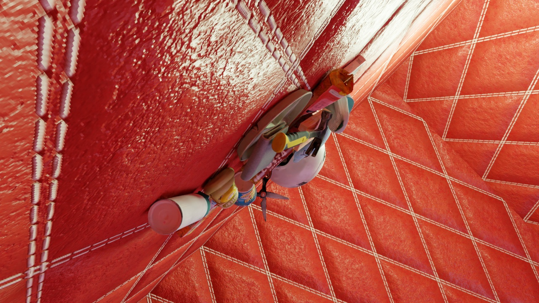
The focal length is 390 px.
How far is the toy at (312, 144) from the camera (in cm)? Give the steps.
Edges: (293, 162), (330, 130)
Actual size ≈ 15.3 cm
Size in the image = √((330 - 293)² + (162 - 130)²) = 49 px
Depth = focal length × actual size / size in the image = 390 × 15.3 / 49 = 121.8 cm
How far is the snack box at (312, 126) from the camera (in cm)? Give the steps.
Edges: (295, 147), (331, 117)
Actual size ≈ 13.2 cm
Size in the image = √((331 - 295)² + (147 - 117)²) = 47 px
Depth = focal length × actual size / size in the image = 390 × 13.2 / 47 = 109.5 cm
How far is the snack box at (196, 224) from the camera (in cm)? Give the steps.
Edges: (179, 236), (216, 204)
Actual size ≈ 16.3 cm
Size in the image = √((216 - 179)² + (236 - 204)²) = 49 px
Depth = focal length × actual size / size in the image = 390 × 16.3 / 49 = 129.7 cm
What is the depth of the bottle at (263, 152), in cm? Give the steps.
Edges: (277, 132), (248, 181)
Actual size ≈ 14.2 cm
Size in the image = √((277 - 248)² + (181 - 132)²) = 57 px
Depth = focal length × actual size / size in the image = 390 × 14.2 / 57 = 97.2 cm
